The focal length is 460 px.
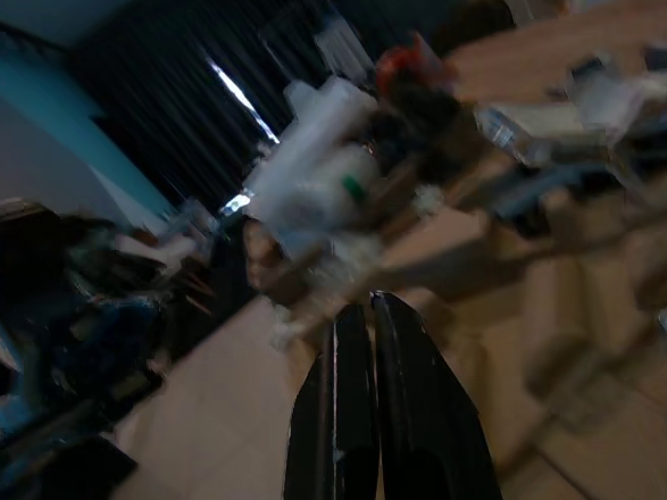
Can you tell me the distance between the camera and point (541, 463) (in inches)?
7.73

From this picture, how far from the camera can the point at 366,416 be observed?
0.069 meters

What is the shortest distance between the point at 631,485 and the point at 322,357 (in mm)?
154

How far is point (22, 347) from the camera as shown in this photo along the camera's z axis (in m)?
0.209

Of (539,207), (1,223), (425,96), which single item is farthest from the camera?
(425,96)

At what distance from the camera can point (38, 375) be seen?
0.210 meters

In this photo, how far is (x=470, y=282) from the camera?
316 mm

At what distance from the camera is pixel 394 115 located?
503 mm

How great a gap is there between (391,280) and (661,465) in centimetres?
19.7

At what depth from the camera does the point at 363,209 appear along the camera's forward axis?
50.3cm

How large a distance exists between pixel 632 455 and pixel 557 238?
0.444ft

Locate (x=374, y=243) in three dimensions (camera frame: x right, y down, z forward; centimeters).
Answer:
(4.1, -0.7, 46.0)

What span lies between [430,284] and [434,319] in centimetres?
3.9

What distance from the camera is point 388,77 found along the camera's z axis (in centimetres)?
53.3

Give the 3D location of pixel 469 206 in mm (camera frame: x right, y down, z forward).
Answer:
(109, -36, 367)

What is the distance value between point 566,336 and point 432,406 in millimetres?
173

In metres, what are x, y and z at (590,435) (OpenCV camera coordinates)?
(0.107, 0.077, 0.191)

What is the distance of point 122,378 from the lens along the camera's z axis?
0.225 meters

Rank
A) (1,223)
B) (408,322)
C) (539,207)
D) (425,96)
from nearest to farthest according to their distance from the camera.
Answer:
1. (408,322)
2. (1,223)
3. (539,207)
4. (425,96)

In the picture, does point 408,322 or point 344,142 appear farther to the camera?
point 344,142

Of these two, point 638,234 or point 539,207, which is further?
point 539,207

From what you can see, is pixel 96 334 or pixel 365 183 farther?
pixel 365 183
